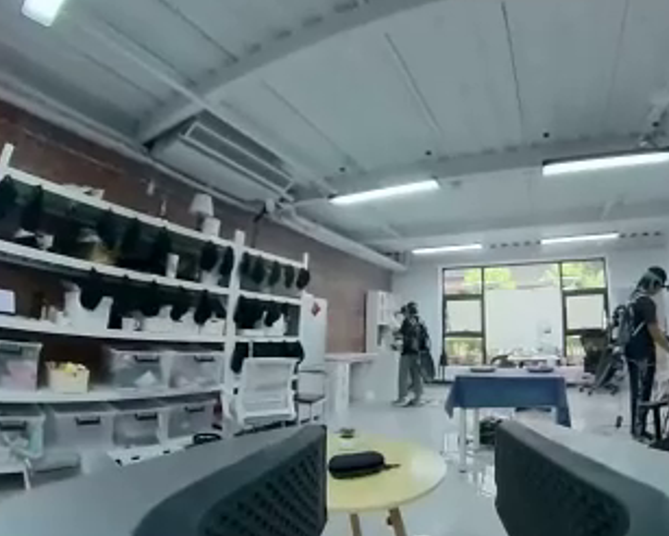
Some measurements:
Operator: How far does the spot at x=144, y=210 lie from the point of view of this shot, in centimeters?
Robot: 313.8
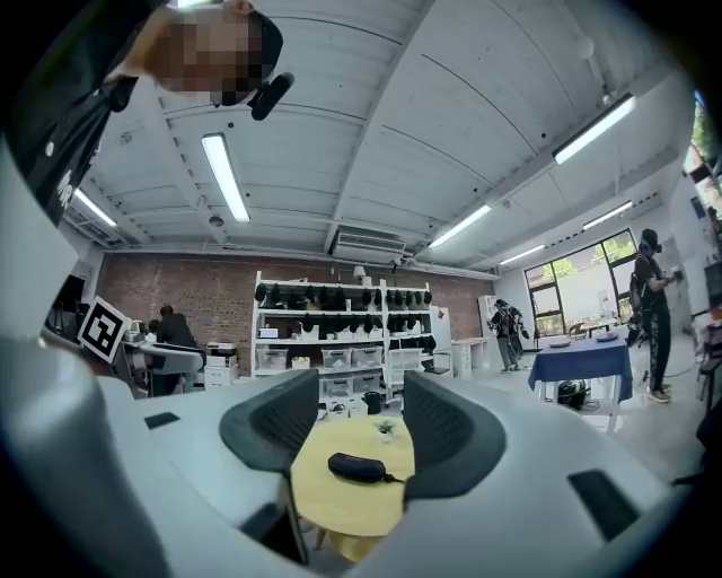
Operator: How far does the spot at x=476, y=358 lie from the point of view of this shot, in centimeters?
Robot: 377.9
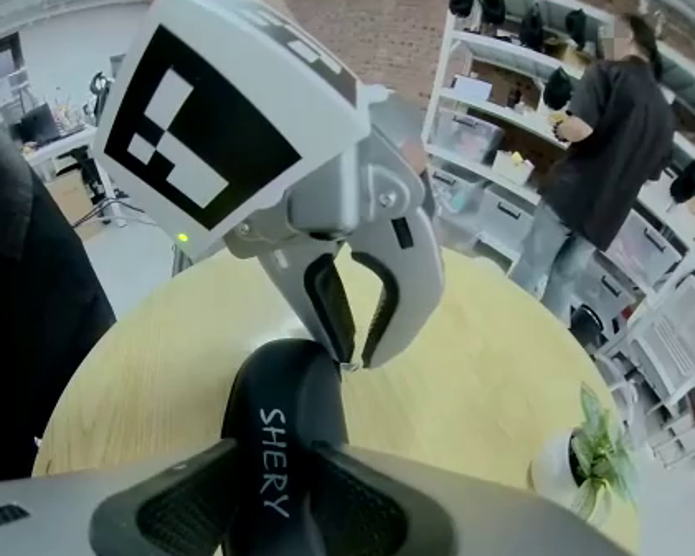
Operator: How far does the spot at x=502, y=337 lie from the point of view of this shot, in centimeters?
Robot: 26.8
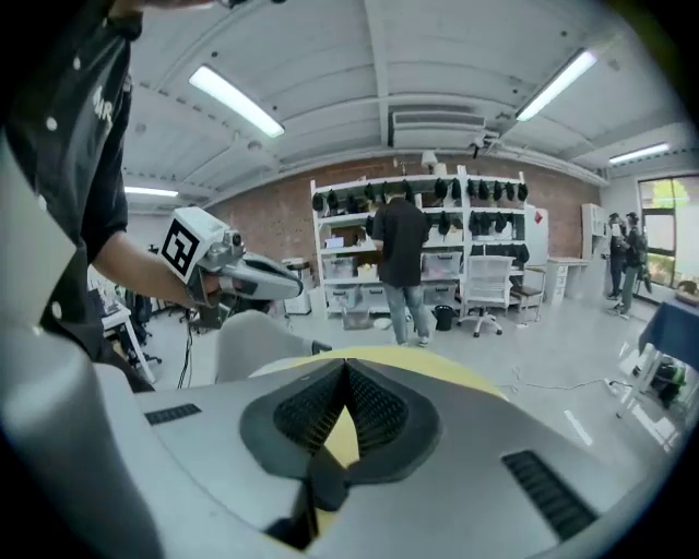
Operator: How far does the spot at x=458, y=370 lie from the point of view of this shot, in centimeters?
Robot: 35.9
